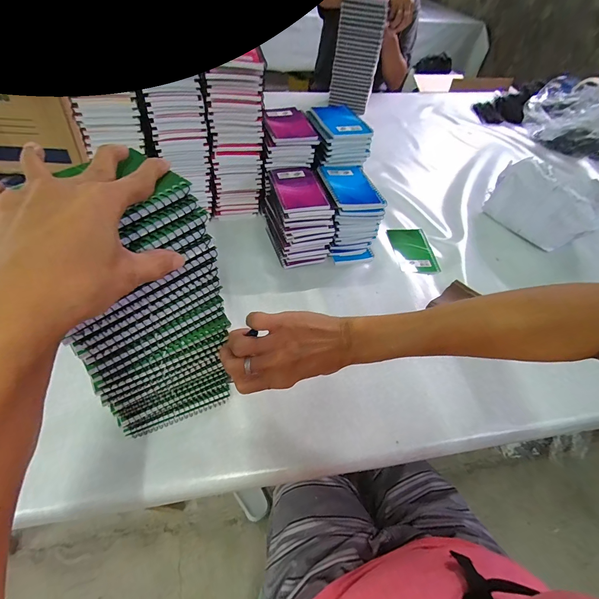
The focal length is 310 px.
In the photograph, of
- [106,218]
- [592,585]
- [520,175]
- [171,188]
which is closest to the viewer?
[106,218]

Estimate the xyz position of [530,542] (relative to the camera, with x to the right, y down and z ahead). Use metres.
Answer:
(0.795, 0.838, 1.084)

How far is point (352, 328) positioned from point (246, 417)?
0.641 feet

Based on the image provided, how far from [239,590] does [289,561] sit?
0.696 m

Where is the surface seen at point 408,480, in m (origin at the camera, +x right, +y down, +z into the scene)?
(0.188, 0.313, 0.537)

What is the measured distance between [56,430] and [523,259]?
2.982 ft

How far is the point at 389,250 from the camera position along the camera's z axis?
0.681 metres

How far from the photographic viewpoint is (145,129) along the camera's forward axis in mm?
516

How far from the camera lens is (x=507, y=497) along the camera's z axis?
3.780 feet

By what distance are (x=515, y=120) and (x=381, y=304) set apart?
3.508 feet

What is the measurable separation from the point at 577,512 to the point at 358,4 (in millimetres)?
1834

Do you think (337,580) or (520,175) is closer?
(337,580)

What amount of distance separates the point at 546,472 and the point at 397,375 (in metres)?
1.190

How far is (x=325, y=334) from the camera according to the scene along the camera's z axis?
30.3 centimetres

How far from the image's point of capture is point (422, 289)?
0.579 m

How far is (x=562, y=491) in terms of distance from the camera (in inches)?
45.90

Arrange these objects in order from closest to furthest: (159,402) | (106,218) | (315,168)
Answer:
(106,218) < (159,402) < (315,168)

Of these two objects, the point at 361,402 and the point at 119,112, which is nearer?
the point at 361,402

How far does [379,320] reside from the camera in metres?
0.307

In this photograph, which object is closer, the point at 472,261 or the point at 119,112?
the point at 119,112

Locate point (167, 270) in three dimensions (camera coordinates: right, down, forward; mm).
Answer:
(-97, -20, 226)

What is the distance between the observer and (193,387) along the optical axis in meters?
0.358

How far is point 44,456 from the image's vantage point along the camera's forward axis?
345 millimetres
